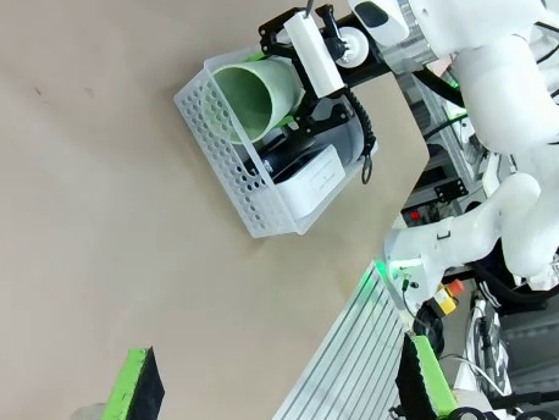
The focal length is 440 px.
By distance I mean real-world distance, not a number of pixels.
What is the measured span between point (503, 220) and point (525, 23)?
585mm

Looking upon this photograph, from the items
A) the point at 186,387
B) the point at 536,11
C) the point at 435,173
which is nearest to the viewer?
the point at 536,11

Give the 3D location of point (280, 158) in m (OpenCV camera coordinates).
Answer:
(0.001, -0.063, 0.539)

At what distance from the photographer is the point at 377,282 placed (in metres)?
1.01

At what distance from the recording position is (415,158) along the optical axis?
1009 mm

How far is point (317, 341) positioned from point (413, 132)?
0.65 meters

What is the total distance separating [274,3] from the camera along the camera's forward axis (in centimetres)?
72.1

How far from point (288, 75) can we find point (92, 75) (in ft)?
0.71

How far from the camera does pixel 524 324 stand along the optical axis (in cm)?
254.8

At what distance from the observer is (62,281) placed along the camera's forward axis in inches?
13.43

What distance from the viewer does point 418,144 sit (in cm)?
104.9

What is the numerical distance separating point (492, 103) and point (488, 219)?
1.824ft

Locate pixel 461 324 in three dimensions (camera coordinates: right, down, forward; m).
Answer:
(0.537, 0.328, 1.195)

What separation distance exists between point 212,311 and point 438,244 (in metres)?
0.69

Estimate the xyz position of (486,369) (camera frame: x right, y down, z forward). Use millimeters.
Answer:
(621, 465, 1162)

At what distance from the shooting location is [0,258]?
304mm

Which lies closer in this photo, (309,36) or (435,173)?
(309,36)

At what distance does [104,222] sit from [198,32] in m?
0.30

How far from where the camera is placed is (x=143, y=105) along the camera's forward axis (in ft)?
1.49

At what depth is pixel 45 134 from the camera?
1.180 ft

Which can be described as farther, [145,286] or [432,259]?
[432,259]

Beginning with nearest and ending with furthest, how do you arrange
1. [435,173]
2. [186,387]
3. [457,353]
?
1. [186,387]
2. [457,353]
3. [435,173]
